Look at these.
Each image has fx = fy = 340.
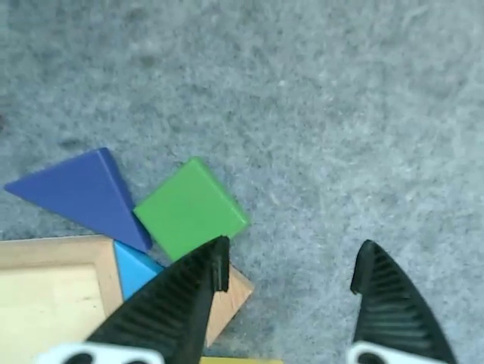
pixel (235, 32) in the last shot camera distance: 13.3 cm
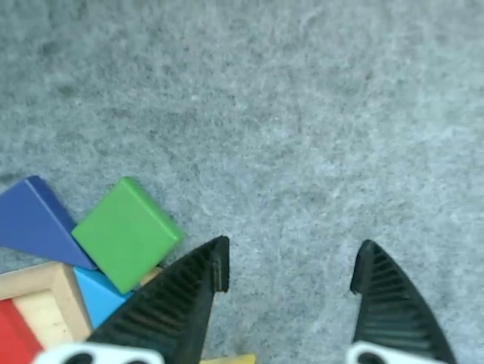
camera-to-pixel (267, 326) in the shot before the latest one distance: 15.8 cm
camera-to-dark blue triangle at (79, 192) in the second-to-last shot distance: 14.0 cm
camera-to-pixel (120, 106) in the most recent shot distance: 14.1 cm
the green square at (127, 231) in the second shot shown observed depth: 14.0 cm
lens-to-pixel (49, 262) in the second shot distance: 15.7 cm
